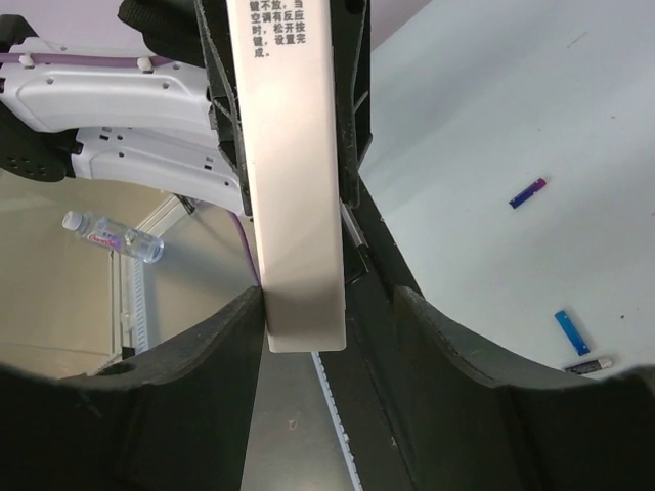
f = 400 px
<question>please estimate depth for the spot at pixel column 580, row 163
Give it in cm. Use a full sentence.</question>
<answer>The distance from the camera to the spot at pixel column 580, row 163 is 42.8cm.</answer>
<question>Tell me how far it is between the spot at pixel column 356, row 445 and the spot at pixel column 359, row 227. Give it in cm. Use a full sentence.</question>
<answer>The actual distance between the spot at pixel column 356, row 445 and the spot at pixel column 359, row 227 is close to 28.0cm.</answer>
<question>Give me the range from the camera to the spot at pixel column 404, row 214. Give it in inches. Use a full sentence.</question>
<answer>The camera sees the spot at pixel column 404, row 214 at a depth of 21.0in.</answer>
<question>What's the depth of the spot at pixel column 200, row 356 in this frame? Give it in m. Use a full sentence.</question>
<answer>The camera is separated from the spot at pixel column 200, row 356 by 0.083m.</answer>
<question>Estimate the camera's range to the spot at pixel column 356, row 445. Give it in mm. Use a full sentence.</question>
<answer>The camera is separated from the spot at pixel column 356, row 445 by 458mm.</answer>
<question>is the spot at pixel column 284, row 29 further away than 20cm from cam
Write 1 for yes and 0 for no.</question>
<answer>0</answer>
